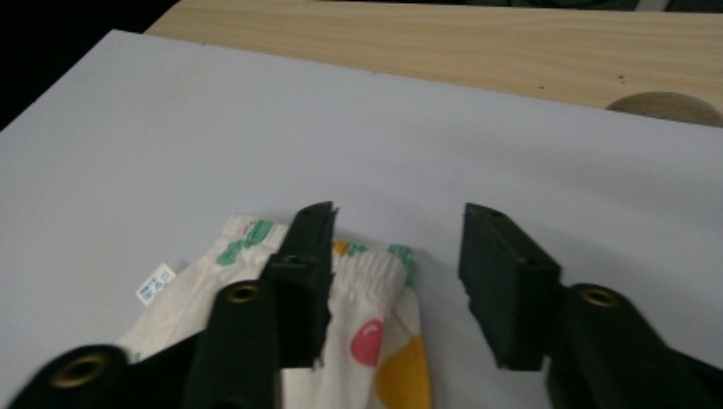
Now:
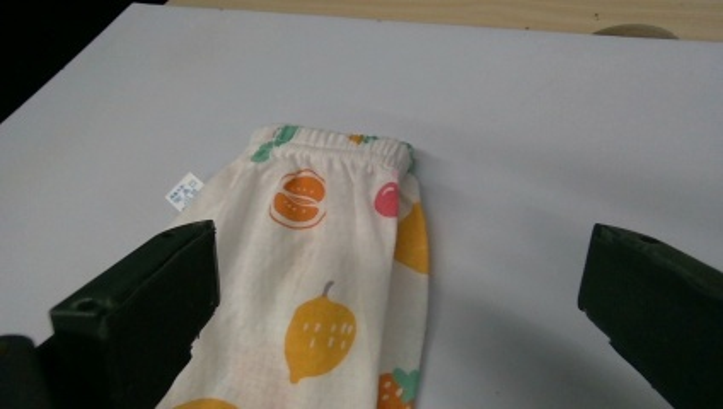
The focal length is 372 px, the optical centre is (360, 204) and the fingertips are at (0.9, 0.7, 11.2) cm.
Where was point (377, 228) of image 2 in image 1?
[349, 380]
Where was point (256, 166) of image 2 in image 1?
[220, 272]
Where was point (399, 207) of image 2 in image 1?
[381, 350]
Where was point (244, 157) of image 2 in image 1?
[212, 254]
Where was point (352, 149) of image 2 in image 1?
[333, 263]
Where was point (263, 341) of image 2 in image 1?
out of view
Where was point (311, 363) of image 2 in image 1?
out of view
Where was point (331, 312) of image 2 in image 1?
out of view
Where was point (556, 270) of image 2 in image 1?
out of view
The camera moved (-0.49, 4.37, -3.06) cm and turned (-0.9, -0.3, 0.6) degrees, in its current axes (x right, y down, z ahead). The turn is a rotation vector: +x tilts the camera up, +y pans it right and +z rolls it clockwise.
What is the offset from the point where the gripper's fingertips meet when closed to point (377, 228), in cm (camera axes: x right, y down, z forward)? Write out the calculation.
Match in image 1: (349, 380)
Lens distortion: small
Without the rotation = (349, 380) rotated by (0.9, 0.3, -0.6) degrees = (353, 373)
Disparity in y = 373 - 228 = 145 px
Pixels from centre = 373 - 204 = 169 px
Depth = (focal length * move down - pixels from centre * move ahead) / disparity = (372 * 4.37 - 169 * (-3.06)) / 145 = (1625.64 - (-517.14)) / 145 = 2142.78 / 145 = 14.8 cm
Right of the camera = (x - centre x) * depth / focal length = (377 - 360) * 14.8 / 372 = 0.7 cm
Down from the camera = (y - centre y) * depth / focal length = (228 - 204) * 14.8 / 372 = 1.0 cm
Offset = (right, down, depth) - fingertips = (0.7, 1.0, 14.8) - (0.9, 0.7, 11.2) = (-0.2, 0.3, 3.6) cm
Is that point where the fingertips would close? no
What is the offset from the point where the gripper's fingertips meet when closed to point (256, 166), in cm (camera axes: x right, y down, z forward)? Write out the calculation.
Match in image 1: (220, 272)
Lens distortion: small
Without the rotation = (220, 272) rotated by (0.9, 0.3, -0.6) degrees = (223, 267)
Disparity in y = 267 - 166 = 101 px
Pixels from centre = 267 - 204 = 63 px
Depth = (focal length * move down - pixels from centre * move ahead) / disparity = (372 * 4.37 - 63 * (-3.06)) / 101 = (1625.64 - (-192.78)) / 101 = 1818.42 / 101 = 18.0 cm
Right of the camera = (x - centre x) * depth / focal length = (256 - 360) * 18.0 / 372 = -5.0 cm
Down from the camera = (y - centre y) * depth / focal length = (166 - 204) * 18.0 / 372 = -1.8 cm
Offset = (right, down, depth) - fingertips = (-5.0, -1.8, 18.0) - (0.9, 0.7, 11.2) = (-5.9, -2.5, 6.8) cm
Is that point where the fingertips would close? no
